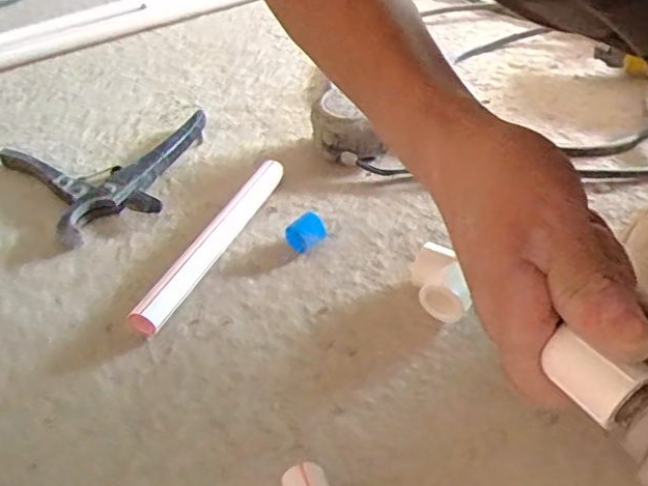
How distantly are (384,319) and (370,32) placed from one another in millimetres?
174

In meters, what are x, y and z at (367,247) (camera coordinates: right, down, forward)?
(0.031, 0.003, 0.431)

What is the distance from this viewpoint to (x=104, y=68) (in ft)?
2.274

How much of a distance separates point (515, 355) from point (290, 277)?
18.8 cm

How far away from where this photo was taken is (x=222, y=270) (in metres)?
0.418

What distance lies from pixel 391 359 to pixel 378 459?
67 mm

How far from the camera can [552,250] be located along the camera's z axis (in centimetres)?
24.1

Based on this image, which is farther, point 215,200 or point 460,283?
point 215,200

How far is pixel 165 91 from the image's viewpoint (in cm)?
63.8

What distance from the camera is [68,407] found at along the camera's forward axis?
13.04 inches

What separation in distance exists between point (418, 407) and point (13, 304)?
27.3 cm

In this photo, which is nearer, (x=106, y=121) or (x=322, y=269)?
(x=322, y=269)

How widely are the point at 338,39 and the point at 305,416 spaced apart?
0.660 ft

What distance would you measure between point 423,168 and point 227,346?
0.164 m

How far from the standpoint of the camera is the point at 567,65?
63.7 centimetres

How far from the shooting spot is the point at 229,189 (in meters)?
0.485

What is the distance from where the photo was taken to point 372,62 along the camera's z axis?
29.8cm

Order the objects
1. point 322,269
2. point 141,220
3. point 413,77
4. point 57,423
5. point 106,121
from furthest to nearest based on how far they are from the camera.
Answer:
point 106,121 > point 141,220 > point 322,269 > point 57,423 > point 413,77

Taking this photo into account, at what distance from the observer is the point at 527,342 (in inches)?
9.85

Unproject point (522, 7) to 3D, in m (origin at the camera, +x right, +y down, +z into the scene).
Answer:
(0.081, -0.096, 0.244)

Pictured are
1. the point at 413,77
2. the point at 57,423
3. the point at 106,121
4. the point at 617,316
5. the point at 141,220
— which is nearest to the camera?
the point at 617,316

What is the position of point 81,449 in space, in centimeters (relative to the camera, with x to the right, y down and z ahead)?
(-12.8, 10.9, 31.3)

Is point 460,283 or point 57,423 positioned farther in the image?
point 460,283
